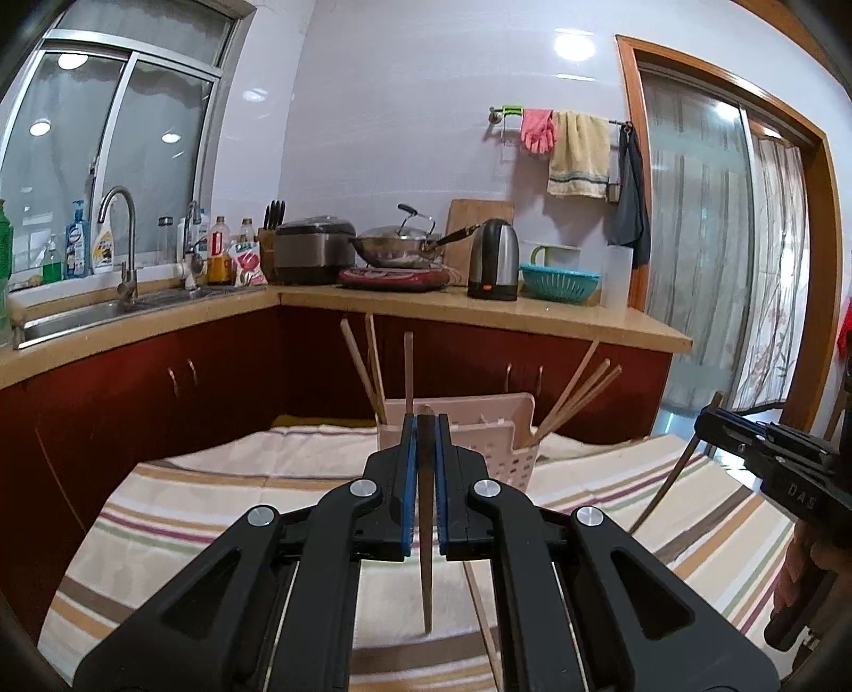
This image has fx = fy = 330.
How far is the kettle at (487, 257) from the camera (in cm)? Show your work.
Real size ≈ 14.0 cm
Edge pixels: (470, 256), (519, 261)
Size in the image = √((519 − 470)² + (261 − 256)²) = 49 px
Depth = focal length × real size ÷ size in the image = 330 × 14.0 ÷ 49 = 94.3 cm
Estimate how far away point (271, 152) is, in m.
1.374
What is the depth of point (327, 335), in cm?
90.5
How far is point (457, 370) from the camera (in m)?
0.801
